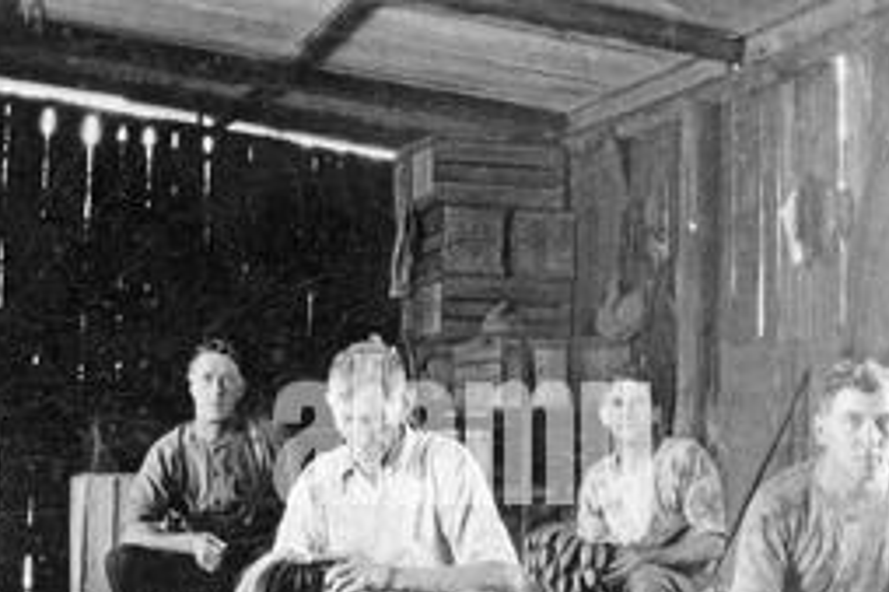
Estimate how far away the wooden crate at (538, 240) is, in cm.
584.0
